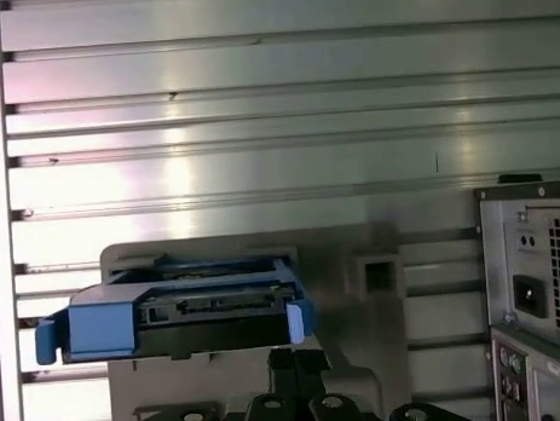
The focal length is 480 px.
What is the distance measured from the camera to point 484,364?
371mm

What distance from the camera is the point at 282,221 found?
1.185 ft

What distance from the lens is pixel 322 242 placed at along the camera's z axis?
35.8 cm

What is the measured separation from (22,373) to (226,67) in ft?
0.904

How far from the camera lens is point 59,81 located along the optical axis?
0.352 m

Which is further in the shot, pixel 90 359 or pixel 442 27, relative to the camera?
pixel 442 27

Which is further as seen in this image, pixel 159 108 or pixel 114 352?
pixel 159 108

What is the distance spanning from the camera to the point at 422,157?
14.48 inches

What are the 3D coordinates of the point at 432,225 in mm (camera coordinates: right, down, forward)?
(115, 11, 369)

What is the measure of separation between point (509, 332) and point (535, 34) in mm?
228

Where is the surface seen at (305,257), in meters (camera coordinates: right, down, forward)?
(0.018, 0.034, 0.356)

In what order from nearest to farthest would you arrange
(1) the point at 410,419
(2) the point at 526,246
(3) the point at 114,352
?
1. (1) the point at 410,419
2. (3) the point at 114,352
3. (2) the point at 526,246

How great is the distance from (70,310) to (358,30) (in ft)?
0.942

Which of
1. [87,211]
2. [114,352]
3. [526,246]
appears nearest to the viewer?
[114,352]

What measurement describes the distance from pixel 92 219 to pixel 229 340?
7.76 inches

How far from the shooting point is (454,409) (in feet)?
1.219

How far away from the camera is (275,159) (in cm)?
36.2

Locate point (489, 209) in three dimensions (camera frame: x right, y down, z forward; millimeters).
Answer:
(154, -1, 359)

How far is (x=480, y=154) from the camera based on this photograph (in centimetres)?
37.1

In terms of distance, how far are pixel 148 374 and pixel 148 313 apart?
165 millimetres

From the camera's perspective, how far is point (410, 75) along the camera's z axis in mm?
367

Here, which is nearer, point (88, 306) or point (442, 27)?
point (88, 306)

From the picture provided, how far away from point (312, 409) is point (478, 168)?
0.304m
